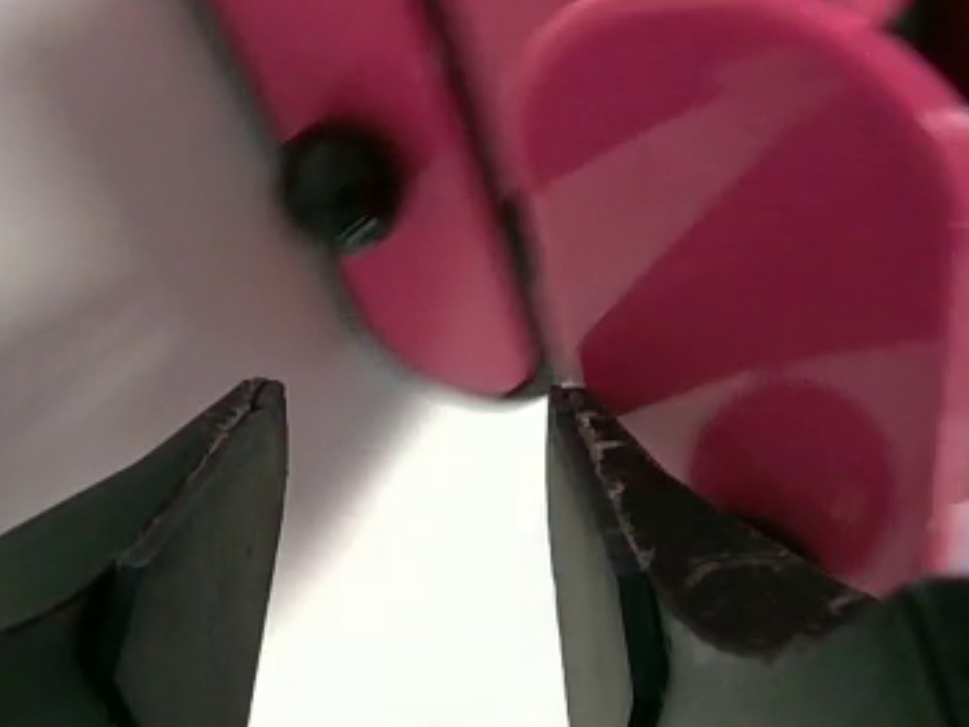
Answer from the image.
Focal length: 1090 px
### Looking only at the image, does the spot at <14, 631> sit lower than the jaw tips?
Yes.

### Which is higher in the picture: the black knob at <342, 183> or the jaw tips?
In the picture, the black knob at <342, 183> appears higher than the jaw tips.

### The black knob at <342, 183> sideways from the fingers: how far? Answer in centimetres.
Something like 2 centimetres left.

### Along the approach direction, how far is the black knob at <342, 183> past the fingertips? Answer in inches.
Roughly 3 inches ahead of the tips.

